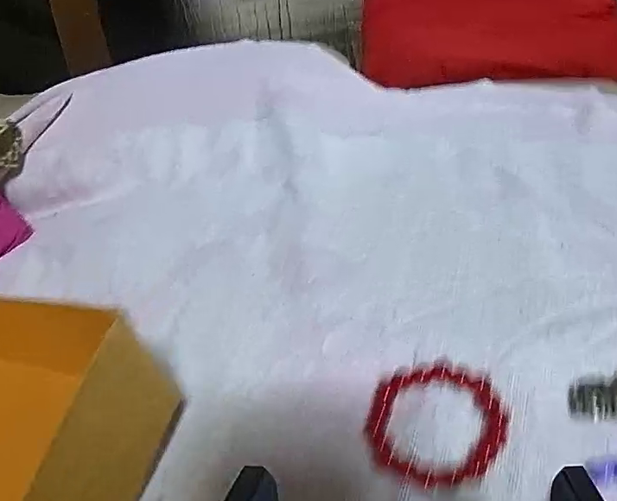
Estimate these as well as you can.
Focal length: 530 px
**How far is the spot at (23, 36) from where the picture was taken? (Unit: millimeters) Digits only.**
859

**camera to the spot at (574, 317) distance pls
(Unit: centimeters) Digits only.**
23.8

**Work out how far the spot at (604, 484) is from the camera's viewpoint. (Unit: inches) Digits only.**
6.5

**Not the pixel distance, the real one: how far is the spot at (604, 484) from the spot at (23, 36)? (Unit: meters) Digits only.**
1.092

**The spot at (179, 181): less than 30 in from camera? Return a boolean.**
True

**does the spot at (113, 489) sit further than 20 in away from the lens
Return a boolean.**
False

